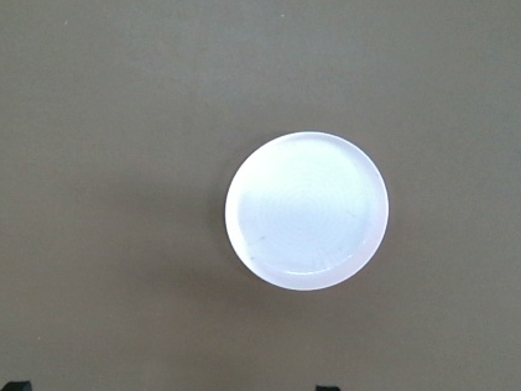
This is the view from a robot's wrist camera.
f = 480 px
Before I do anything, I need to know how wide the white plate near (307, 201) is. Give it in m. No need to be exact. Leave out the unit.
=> 0.19
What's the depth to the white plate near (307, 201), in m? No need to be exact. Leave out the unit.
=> 0.56
